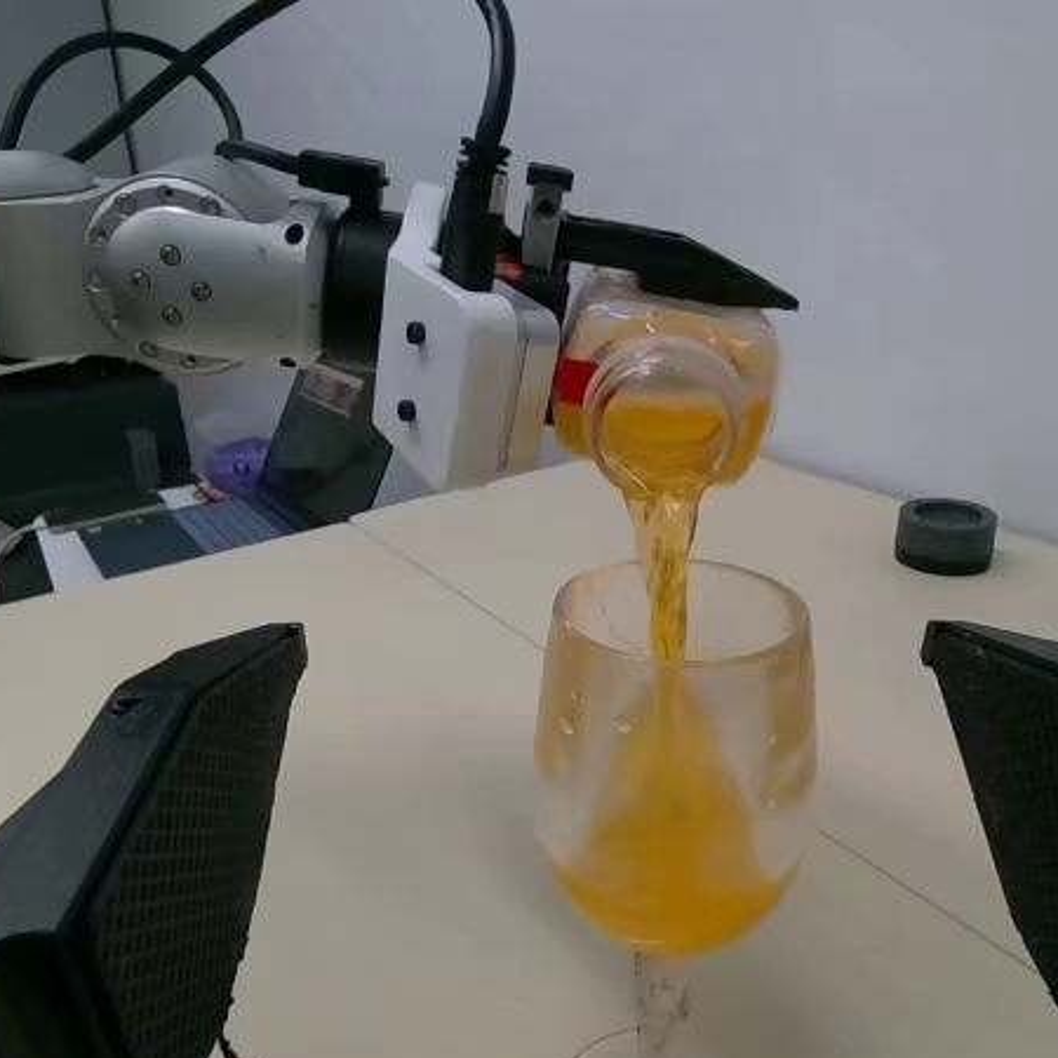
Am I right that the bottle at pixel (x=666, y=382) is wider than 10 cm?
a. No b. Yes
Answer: a. No
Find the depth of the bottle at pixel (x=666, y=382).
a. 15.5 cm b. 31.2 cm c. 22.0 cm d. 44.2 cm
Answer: c. 22.0 cm
